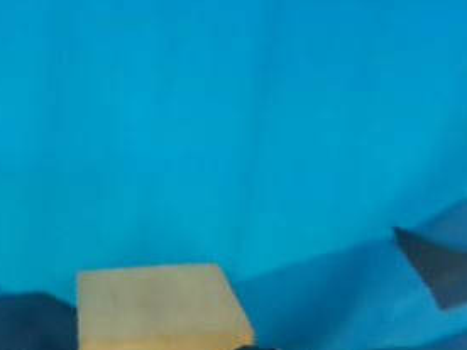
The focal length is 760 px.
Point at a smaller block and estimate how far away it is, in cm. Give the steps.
Location: (163, 320)
Edge pixels: (79, 327), (246, 319)
Apparent size = √((246 − 79)² + (327 − 319)²) = 167 px
Actual size ≈ 5.0 cm
Distance = focal length × actual size / apparent size = 760 × 5.0 / 167 = 22.8 cm
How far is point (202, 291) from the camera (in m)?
0.270
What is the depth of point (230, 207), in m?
0.307
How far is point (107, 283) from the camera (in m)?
0.297
